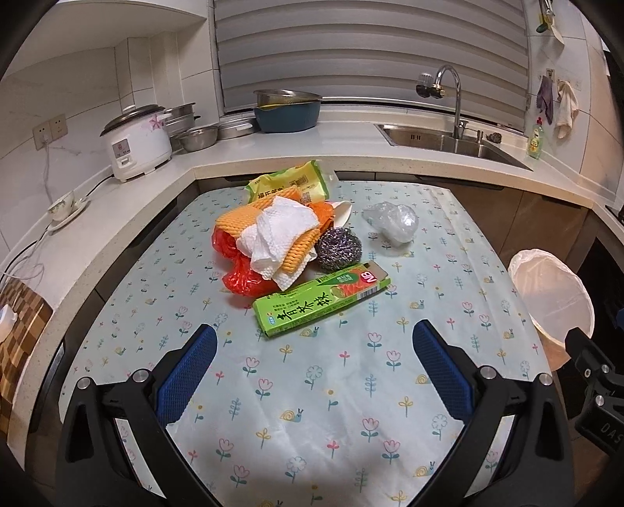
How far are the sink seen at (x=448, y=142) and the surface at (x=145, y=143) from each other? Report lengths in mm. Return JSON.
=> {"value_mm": 1192}
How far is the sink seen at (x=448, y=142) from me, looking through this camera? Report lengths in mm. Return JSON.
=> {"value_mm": 873}
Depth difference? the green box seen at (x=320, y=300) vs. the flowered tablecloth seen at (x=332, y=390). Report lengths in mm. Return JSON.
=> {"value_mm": 65}
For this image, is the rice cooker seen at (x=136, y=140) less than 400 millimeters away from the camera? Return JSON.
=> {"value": false}
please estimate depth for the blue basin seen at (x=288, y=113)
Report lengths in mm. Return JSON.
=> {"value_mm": 757}
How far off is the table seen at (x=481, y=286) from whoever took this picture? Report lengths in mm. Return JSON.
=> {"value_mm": 282}
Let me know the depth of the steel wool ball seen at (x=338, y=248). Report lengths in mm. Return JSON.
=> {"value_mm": 320}
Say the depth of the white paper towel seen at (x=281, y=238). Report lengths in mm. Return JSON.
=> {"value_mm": 274}
